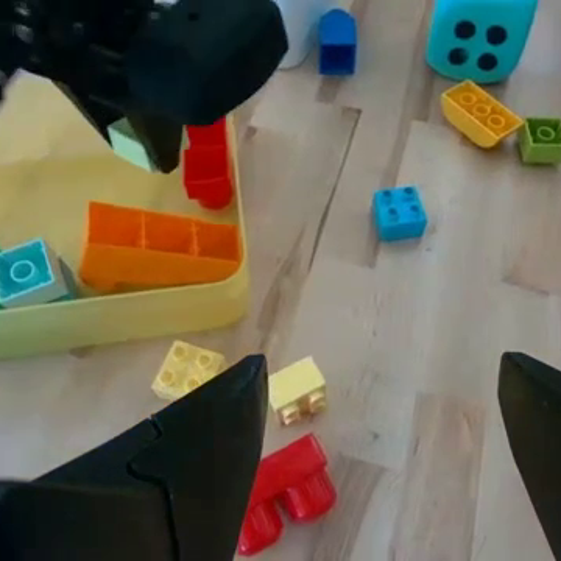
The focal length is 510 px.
Operator: Assuming grippers parked at each side edge of the image and the closer one picks things up, will the right gripper pick up the translucent yellow bin near (14, 200)?
[1] no
[2] yes
Robot: 1
Operator: If a divider is placed between the blue block near (398, 209) and the small yellow block near (298, 399), on which side of it in the image does the small yellow block near (298, 399) end up, left or right?
[1] left
[2] right
Robot: 1
Operator: If the photo were mistakenly rotated 180 degrees and then flipped top-to-bottom, which side of centre would the translucent yellow bin near (14, 200) be on, left or right?
[1] left
[2] right
Robot: 2
Operator: If I tell someone standing where the camera is to look left of the small yellow block near (298, 399) to find the blue block near (398, 209), is that correct advice?
[1] yes
[2] no
Robot: 2
